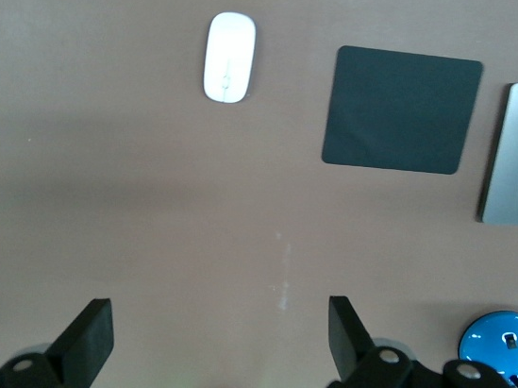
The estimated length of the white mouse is 115 mm.
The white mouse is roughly 60 mm across.
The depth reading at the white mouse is 471 mm.
